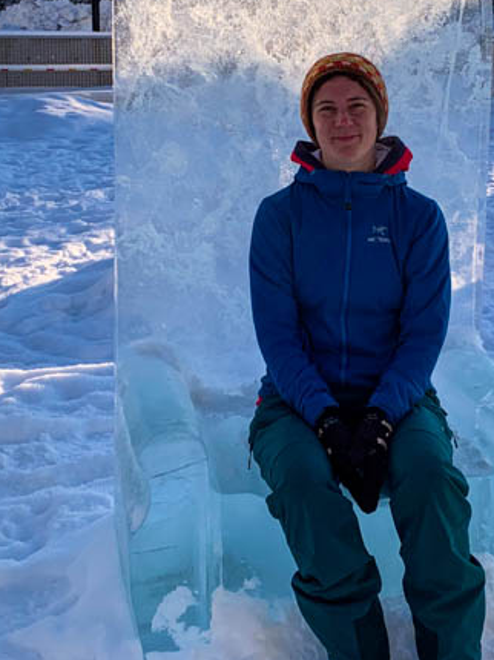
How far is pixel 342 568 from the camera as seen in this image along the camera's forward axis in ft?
7.08

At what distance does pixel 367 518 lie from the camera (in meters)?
2.50

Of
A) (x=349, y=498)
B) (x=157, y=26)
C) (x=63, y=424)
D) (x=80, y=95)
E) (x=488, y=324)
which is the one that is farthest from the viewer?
(x=80, y=95)

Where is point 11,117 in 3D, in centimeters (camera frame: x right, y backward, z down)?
(-318, -1268, -287)

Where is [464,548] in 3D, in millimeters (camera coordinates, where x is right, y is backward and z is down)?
(493, -2220, 487)

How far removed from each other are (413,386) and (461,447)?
0.40 meters

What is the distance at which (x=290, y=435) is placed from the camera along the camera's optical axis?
2316 millimetres

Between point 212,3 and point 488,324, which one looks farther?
point 488,324

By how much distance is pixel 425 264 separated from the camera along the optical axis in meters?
2.48

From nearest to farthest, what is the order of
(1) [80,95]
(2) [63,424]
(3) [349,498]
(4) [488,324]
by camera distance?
(3) [349,498] < (2) [63,424] < (4) [488,324] < (1) [80,95]

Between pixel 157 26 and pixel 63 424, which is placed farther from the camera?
pixel 63 424

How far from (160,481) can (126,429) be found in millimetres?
374

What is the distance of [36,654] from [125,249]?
117 centimetres

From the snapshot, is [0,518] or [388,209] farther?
[0,518]

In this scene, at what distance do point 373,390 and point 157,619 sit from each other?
75 cm

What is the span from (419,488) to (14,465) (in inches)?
79.4

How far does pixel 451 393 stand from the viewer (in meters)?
2.94

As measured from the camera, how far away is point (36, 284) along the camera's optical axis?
6.35 metres

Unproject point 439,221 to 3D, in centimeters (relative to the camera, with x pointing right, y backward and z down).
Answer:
(51, -250, -29)

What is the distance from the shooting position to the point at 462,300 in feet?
10.2

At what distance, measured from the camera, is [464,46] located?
3.03m

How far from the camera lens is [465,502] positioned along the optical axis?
7.38 feet

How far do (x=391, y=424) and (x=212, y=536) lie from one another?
1.70ft
